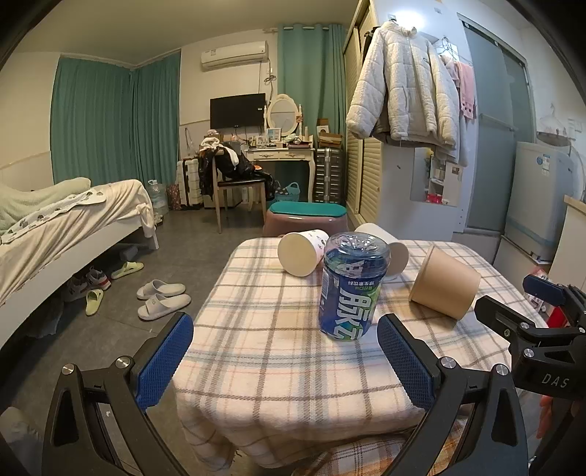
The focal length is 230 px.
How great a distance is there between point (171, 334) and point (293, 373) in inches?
6.11

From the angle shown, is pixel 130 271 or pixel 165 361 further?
pixel 130 271

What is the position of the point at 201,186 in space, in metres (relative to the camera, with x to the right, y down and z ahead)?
(-0.760, -0.583, 1.906)

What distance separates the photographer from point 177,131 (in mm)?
2634

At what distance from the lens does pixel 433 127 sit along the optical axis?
2.642 ft

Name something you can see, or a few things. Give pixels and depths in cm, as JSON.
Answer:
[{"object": "printed paper cup", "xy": [302, 253], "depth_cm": 34.8}, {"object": "blue bottle-cup", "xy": [351, 287], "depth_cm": 20.7}, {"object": "plaid cloth", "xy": [264, 352], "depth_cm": 22.6}]

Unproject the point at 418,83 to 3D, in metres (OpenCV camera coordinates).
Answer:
(0.688, -0.860, 0.764)

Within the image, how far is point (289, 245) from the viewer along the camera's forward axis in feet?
1.171

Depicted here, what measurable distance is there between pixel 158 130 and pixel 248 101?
4.823 feet

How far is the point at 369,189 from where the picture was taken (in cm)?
162.1

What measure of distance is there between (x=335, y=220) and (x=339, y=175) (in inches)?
65.30

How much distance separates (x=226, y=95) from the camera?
91.56 inches

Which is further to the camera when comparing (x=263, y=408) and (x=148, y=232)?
(x=148, y=232)

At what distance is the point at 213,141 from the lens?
5.707 ft

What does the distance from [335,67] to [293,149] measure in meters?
1.286

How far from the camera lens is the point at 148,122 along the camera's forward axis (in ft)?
8.505

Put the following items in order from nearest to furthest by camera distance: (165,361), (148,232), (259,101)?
(165,361) → (148,232) → (259,101)

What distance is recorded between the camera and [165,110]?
98.45 inches
